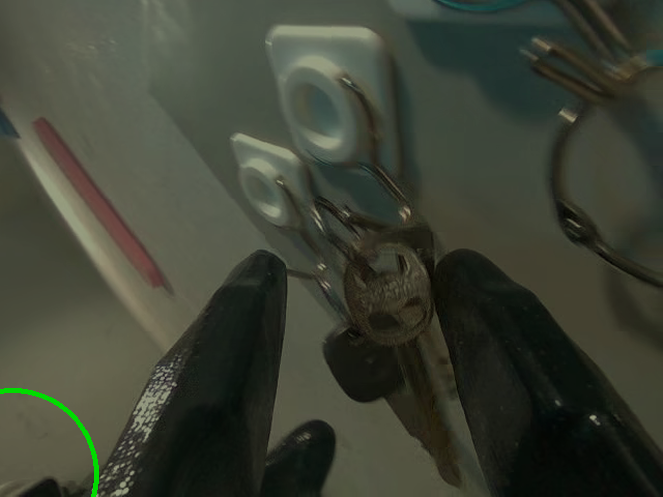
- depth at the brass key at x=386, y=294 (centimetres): 10.0
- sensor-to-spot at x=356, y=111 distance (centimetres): 10.2
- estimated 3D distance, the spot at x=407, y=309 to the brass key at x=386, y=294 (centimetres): 0.6
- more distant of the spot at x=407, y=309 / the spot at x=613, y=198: spot at x=407, y=309
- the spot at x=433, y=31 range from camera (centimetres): 8.2
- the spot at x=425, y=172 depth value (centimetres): 10.6
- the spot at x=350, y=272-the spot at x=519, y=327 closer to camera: spot at x=519, y=327
